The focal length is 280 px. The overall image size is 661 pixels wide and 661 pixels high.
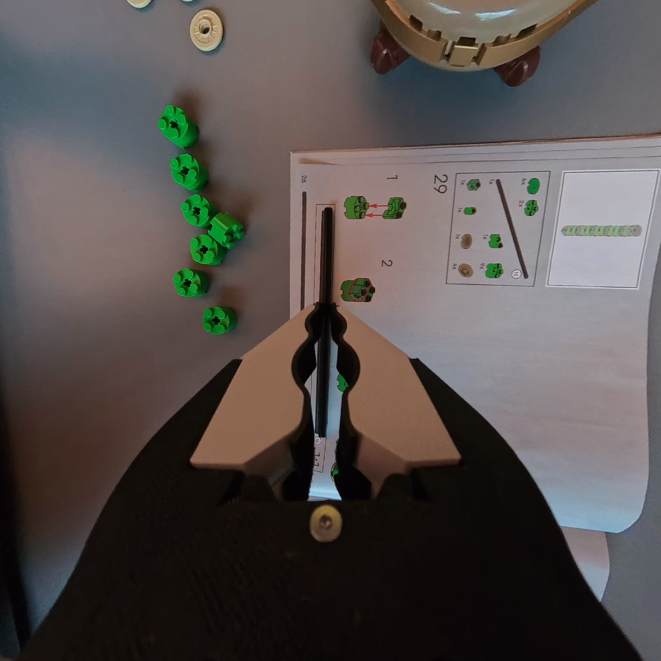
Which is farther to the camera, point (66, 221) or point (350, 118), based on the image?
point (66, 221)

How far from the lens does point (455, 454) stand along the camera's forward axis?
0.216 ft

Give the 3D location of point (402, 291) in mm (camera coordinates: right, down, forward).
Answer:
(39, -21, 149)

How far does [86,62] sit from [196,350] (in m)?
0.173

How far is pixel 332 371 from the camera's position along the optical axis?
0.158 m

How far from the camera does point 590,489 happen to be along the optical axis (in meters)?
0.132

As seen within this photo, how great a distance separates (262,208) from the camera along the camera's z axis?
15.5 cm

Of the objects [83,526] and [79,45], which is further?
[83,526]

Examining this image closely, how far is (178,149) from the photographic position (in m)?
0.156

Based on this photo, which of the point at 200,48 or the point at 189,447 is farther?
the point at 200,48

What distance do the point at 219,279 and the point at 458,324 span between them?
0.137m

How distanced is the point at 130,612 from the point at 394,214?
0.159 metres

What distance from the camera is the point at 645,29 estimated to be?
0.397ft

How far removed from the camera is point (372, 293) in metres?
0.152

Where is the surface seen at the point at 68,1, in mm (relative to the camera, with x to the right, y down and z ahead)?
(-145, -182, 153)

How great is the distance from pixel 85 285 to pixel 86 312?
0.017 meters

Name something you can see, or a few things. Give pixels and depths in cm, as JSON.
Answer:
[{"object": "tan round plate", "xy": [206, 29], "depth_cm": 14.6}, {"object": "booklet page", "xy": [501, 357], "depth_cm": 14.4}, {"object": "thin black axle", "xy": [327, 250], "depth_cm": 15.0}]

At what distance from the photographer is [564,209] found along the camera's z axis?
13.4 cm
